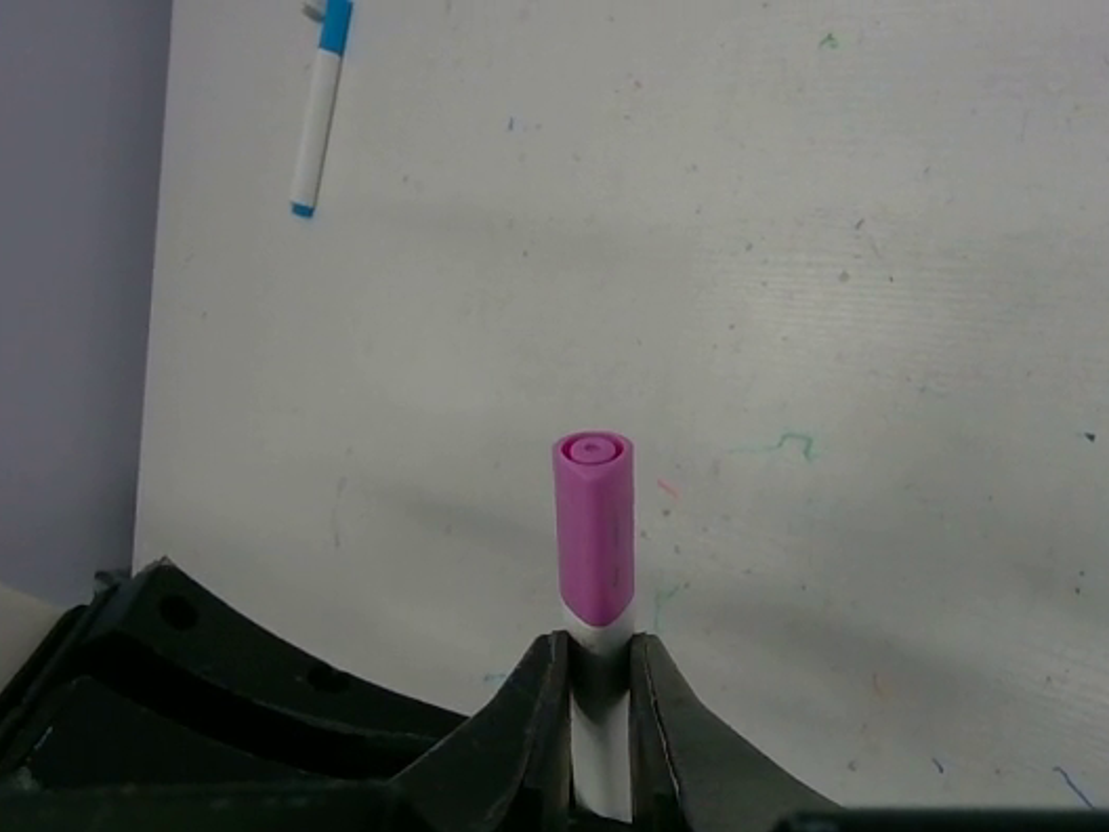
How far is the pink cap at x=593, y=461 from where the picture was taken?
a: 8 centimetres
b: 5 centimetres
c: 12 centimetres
d: 18 centimetres
c
How far is the white pen at x=307, y=173 from where the picture was taken?
a: 48 centimetres
b: 23 centimetres
a
The pink cap at x=593, y=461 from the white pen at x=307, y=173, distance?
a: 12 centimetres
b: 45 centimetres
c: 23 centimetres
b
For a two-finger grasp, how wide is the pink cap at x=593, y=461? I need it in centimeters. A rough figure will do.
1 centimetre
Measure the pink cap at x=593, y=461 for me, longest side.
a: 3 centimetres
b: 6 centimetres
c: 2 centimetres
d: 1 centimetre
a
